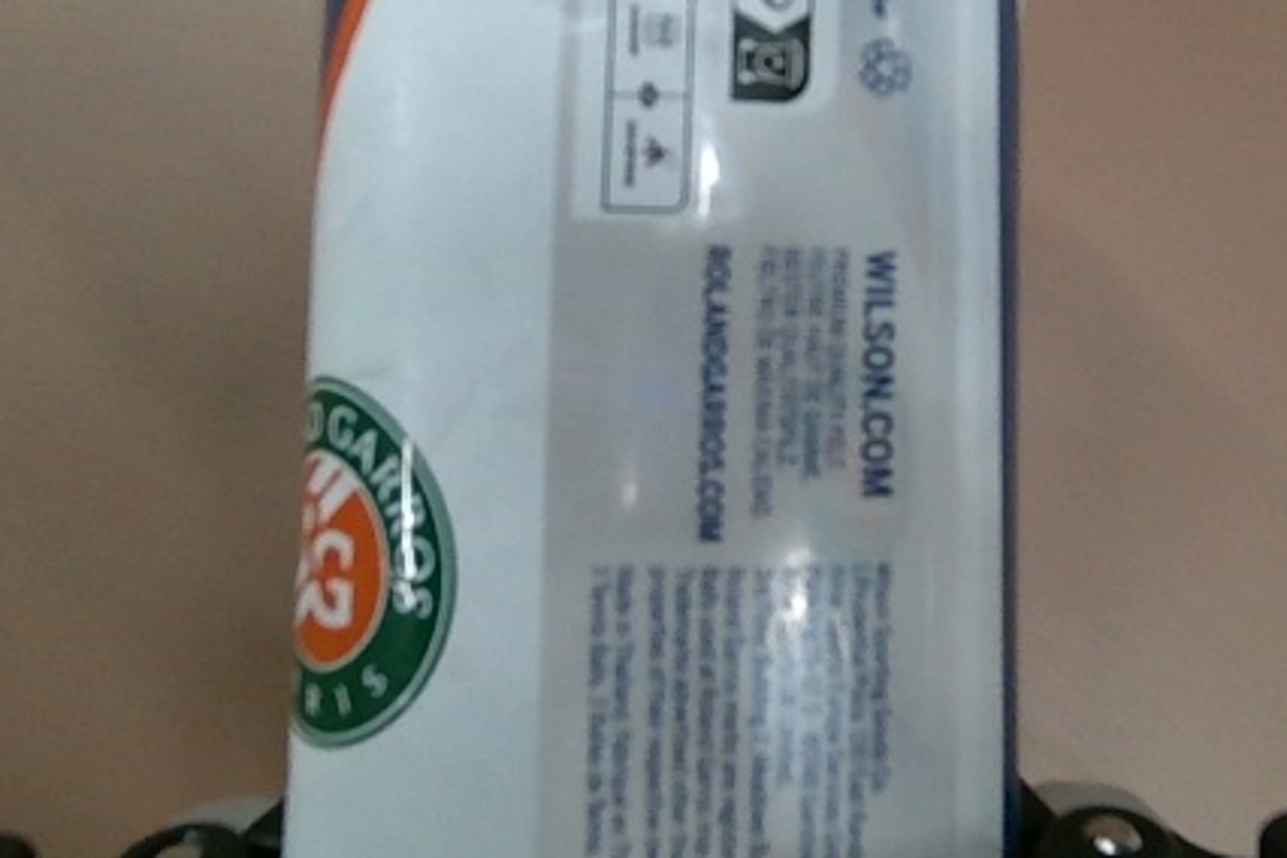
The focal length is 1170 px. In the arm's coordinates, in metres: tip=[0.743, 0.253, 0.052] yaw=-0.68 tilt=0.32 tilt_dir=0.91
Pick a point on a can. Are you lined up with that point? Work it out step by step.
Can: at (651, 593)
Where the gripper would land: (679, 705)
Gap right in the picture ≈ 0.003 m
Gap up in the picture ≈ 0.020 m
Picture right, in the arm's axes = (cos(yaw), sin(yaw)) = (cos(-0.68), sin(-0.68)) = (0.778, -0.629)
Picture up, in the arm's axes = (-sin(yaw), cos(yaw)) = (0.629, 0.778)
Move = gap right × picture right + gap up × picture up = 0.003 × (0.778, -0.629) + 0.020 × (0.629, 0.778) = (0.015, 0.014) m
Goal = tip + move = (0.743, 0.253) + (0.015, 0.014) = (0.758, 0.267) m
Distance to move = √(0.015² + 0.014²) = 0.021 m
Lined up (within 0.02 m)? 0.021 ≥ 0.02, so no
